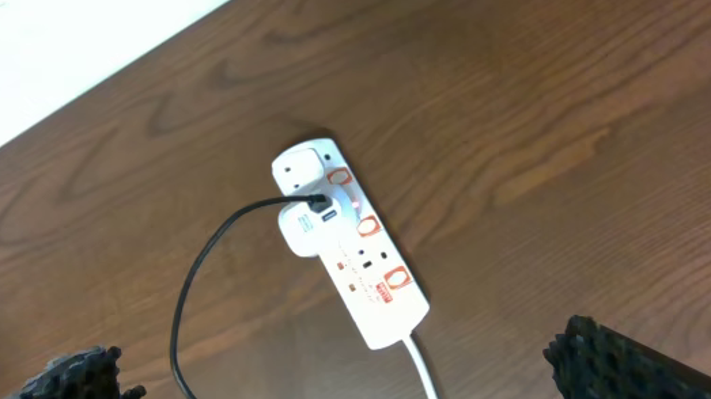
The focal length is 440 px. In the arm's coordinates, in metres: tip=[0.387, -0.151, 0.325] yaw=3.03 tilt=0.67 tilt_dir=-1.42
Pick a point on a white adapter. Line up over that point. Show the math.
White adapter: at (332, 231)
Spot straight below the gripper: (393, 320)
Gap right in the picture ≈ -0.049 m
Gap up in the picture ≈ 0.077 m
Picture right, in the arm's axes = (cos(yaw), sin(yaw)) = (cos(3.03), sin(3.03)) = (-0.994, 0.111)
Picture up, in the arm's axes = (-sin(yaw), cos(yaw)) = (-0.111, -0.994)
Move = gap right × picture right + gap up × picture up = -0.049 × (-0.994, 0.111) + 0.077 × (-0.111, -0.994) = (0.040, -0.082) m
New position = tip + move = (0.387, -0.151) + (0.040, -0.082) = (0.427, -0.233) m
Distance to move = √(0.040² + (-0.082)²) = 0.091 m
Already lined up (within 0.02 m)? 0.091 ≥ 0.02, so no
